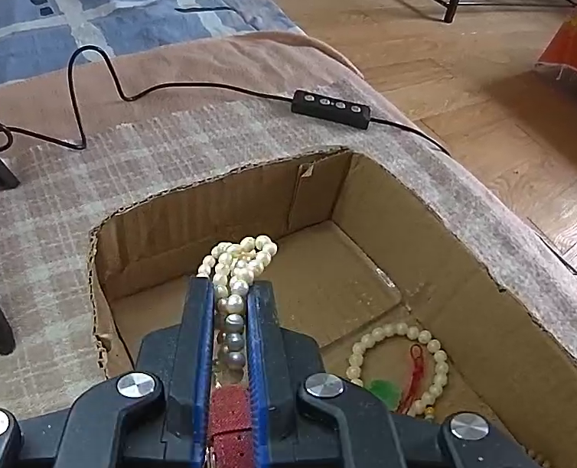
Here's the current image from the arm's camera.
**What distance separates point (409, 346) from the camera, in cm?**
about 25.9 centimeters

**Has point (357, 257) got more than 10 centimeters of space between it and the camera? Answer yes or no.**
yes

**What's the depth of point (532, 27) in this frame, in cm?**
about 176.0 centimeters

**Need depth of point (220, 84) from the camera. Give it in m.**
about 0.403 meters

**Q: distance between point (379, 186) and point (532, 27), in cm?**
about 201.6 centimeters

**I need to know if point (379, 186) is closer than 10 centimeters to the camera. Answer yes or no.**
no

